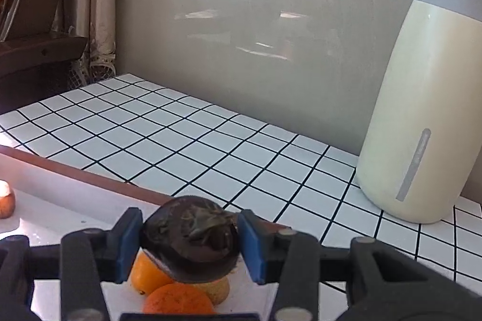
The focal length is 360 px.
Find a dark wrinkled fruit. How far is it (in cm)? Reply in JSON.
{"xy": [190, 238], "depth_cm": 12.5}
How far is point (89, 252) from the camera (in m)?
0.08
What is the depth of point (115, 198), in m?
0.27
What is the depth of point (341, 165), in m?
0.41
